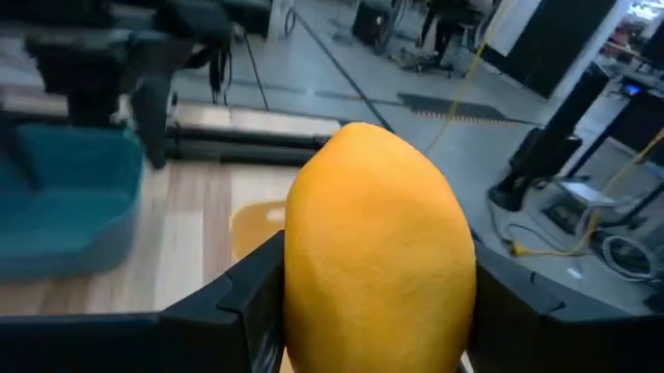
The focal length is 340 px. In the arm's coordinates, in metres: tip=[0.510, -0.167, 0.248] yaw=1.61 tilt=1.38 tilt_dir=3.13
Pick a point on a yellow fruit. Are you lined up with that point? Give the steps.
Yellow fruit: at (379, 254)
Going straight down, the gripper lands at: (369, 248)
Gap right in the image ≈ -0.007 m, ignoring height (the point only appears right of the landing spot because of the viewpoint)
Gap up in the image ≈ -0.026 m
Image right, in the arm's axes = (cos(yaw), sin(yaw)) = (cos(1.61), sin(1.61)) = (-0.039, 0.999)
Image up, in the arm's axes = (-sin(yaw), cos(yaw)) = (-0.999, -0.039)
Move = gap right × image right + gap up × image up = -0.007 × (-0.039, 0.999) + (-0.026) × (-0.999, -0.039) = (0.026, -0.006) m
Target = tip + move = (0.510, -0.167) + (0.026, -0.006) = (0.536, -0.173) m
Distance to move = √(0.026² + (-0.006)²) = 0.027 m
Lined up (within 0.02 m)? 0.027 ≥ 0.02, so no
